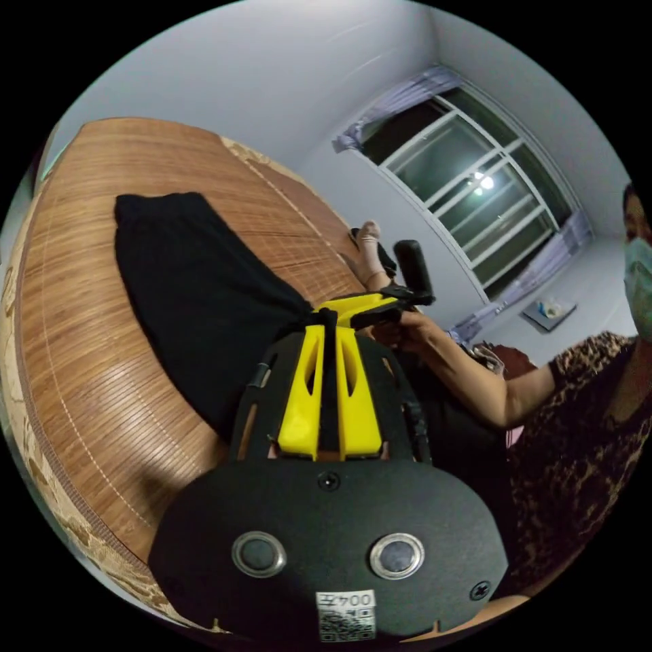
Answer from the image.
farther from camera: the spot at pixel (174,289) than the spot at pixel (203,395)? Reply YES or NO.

YES

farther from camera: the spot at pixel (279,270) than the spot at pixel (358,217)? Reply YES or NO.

NO

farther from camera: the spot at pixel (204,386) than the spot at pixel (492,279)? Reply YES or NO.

NO

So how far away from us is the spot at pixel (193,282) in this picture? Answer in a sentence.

The camera sees the spot at pixel (193,282) at a depth of 209 millimeters.

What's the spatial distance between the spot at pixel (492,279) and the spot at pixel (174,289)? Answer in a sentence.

In the real scene, the spot at pixel (492,279) and the spot at pixel (174,289) are separated by 2970 millimeters, point to point.

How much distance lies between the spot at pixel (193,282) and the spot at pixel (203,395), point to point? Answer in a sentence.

Measured point to point, the spot at pixel (193,282) and the spot at pixel (203,395) are 147 millimeters apart.

